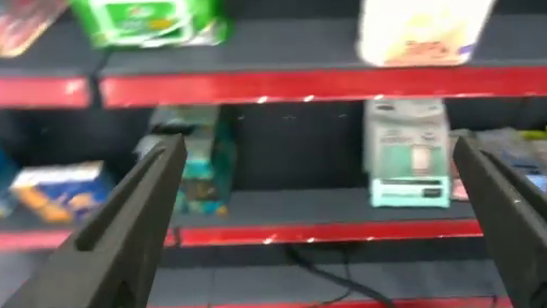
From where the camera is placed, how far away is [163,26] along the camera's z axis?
495 mm

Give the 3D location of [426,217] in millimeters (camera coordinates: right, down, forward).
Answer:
(346, 144, 776)

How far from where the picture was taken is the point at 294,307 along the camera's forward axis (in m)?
1.024

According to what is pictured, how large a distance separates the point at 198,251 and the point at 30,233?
45.8 cm

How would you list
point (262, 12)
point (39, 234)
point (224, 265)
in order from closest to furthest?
1. point (262, 12)
2. point (39, 234)
3. point (224, 265)

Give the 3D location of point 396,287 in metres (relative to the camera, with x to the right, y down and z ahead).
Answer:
(0.385, 0.418, 1.075)

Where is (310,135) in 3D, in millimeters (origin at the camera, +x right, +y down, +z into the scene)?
(99, -47, 931)

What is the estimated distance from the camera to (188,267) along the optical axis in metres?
1.079

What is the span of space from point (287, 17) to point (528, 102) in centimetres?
69.1

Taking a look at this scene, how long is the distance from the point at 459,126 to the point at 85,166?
89.7cm

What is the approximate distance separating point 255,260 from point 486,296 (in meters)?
0.725

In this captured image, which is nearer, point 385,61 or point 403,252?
point 385,61

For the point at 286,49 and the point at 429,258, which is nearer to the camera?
the point at 286,49

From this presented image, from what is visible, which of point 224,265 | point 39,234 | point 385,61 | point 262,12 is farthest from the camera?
point 224,265

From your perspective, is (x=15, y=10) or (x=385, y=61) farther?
(x=15, y=10)

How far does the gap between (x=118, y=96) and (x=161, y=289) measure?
73.0 centimetres

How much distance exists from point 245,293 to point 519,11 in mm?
934

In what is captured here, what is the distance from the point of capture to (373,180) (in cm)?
79.1

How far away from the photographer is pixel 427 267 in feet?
3.612

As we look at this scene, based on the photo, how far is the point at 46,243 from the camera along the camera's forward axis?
0.785 m

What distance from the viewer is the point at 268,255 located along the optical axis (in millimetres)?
1101

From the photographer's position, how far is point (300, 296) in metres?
1.030

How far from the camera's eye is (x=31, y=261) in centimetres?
106.4
